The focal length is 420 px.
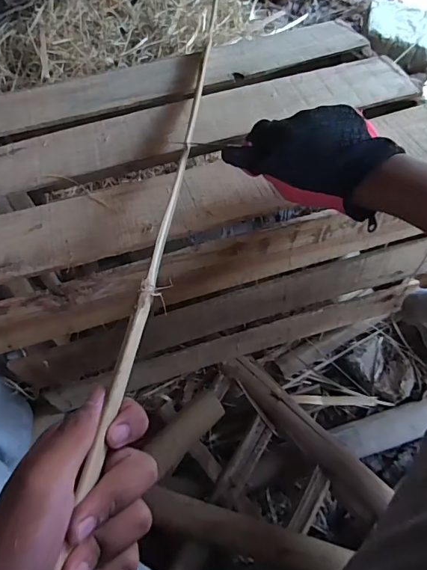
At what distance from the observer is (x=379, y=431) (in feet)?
2.360

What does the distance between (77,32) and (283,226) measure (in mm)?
834

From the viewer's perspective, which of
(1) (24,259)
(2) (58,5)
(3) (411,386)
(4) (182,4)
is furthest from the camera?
(4) (182,4)

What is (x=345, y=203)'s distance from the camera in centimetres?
37.2

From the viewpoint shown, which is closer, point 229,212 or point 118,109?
point 229,212

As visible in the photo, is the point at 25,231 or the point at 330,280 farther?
the point at 330,280

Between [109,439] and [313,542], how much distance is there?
468 millimetres

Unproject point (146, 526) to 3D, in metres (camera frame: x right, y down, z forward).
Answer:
(-0.037, 0.129, 0.251)

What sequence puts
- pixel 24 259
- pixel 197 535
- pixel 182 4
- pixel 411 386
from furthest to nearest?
pixel 182 4 > pixel 411 386 > pixel 197 535 > pixel 24 259

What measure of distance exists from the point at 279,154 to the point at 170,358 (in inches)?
14.60

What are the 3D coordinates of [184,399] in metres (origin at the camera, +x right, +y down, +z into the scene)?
(-0.050, 0.181, 0.728)

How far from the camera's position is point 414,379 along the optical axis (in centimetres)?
76.2

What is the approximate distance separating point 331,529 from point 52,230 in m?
0.606

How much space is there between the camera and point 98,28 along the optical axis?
3.128 ft

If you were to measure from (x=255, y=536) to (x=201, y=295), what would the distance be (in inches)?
13.66

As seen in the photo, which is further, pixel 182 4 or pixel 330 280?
pixel 182 4

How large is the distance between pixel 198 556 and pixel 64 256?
44.7cm

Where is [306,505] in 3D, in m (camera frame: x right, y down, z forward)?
(0.127, 0.299, 0.649)

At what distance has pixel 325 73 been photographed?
55.2 centimetres

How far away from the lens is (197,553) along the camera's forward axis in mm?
618

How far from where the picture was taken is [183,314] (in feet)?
1.790

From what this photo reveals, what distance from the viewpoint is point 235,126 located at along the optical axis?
1.678 ft

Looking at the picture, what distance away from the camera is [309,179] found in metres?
0.380
